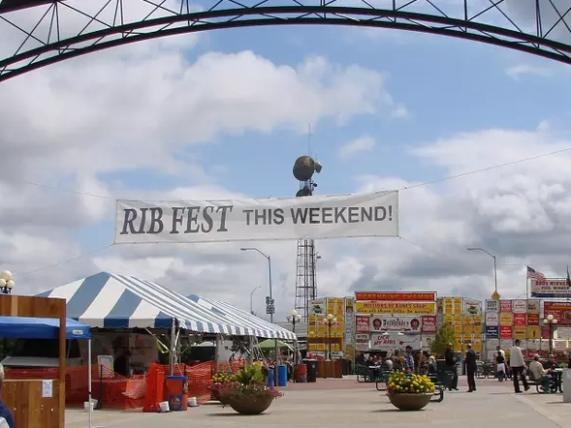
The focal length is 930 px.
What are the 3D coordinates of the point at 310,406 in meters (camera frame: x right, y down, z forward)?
(0.67, 5.10, 24.45)

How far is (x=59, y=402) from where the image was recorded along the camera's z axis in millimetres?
14977

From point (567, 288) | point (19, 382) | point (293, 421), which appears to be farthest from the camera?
point (567, 288)

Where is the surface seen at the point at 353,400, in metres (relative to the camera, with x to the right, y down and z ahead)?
(1.98, 5.43, 26.87)

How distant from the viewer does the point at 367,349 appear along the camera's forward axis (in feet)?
249

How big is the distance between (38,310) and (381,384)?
26.0 m

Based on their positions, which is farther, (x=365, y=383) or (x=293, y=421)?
(x=365, y=383)

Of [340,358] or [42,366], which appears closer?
[42,366]

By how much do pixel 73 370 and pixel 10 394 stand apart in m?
10.8

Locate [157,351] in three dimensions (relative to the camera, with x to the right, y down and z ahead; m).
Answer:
(-4.16, 4.49, 30.10)

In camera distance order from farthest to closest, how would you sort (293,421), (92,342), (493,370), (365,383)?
(493,370)
(365,383)
(92,342)
(293,421)

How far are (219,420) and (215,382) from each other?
6298 mm

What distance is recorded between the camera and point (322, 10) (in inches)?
515

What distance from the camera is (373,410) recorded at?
72.3ft

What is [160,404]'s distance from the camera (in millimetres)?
22988

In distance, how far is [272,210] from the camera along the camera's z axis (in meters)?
15.1

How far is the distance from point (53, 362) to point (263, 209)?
1475 cm

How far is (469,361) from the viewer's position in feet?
104

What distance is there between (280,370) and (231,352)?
3.35 meters

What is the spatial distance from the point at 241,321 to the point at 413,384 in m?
14.7

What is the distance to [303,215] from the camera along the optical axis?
14930 mm

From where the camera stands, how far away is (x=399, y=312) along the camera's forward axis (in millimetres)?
77023
